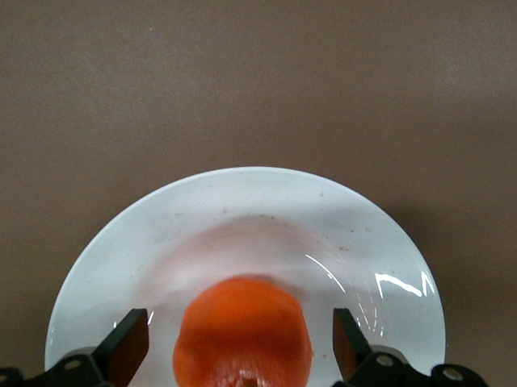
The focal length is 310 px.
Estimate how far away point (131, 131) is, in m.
0.19
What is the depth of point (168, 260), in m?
0.19
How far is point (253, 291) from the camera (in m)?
0.18
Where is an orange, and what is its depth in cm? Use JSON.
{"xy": [243, 332], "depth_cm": 15.6}
